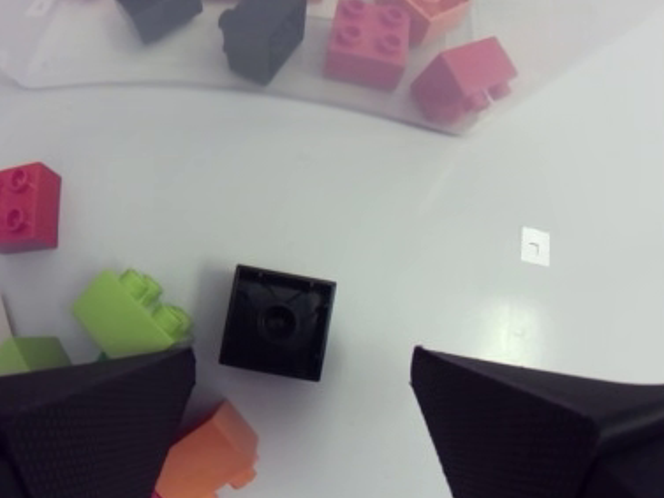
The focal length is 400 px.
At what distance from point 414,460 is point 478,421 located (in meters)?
0.08

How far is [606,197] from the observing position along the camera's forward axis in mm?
171

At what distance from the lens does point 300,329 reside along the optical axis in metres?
0.12

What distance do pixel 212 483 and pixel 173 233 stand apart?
90 millimetres

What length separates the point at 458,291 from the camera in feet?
0.50

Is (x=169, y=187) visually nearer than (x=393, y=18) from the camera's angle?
No

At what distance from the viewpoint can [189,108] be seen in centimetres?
15.2

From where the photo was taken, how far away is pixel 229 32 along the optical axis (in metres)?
0.11

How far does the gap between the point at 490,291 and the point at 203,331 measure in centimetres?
11.3

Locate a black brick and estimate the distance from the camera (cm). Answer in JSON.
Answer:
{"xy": [280, 324], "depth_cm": 12.3}

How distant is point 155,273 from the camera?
13.9 cm

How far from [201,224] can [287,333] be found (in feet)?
0.18

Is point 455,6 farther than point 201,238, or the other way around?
point 201,238

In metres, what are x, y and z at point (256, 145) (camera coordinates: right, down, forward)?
(-0.030, -0.041, 0.153)

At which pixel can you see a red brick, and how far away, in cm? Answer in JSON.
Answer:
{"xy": [20, 208], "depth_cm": 11.4}

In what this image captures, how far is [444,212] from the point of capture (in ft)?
0.52

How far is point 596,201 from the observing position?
16.9 cm

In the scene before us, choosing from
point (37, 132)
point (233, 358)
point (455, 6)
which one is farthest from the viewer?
point (37, 132)

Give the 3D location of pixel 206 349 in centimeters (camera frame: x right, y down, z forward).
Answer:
(-4.5, 3.6, 13.7)
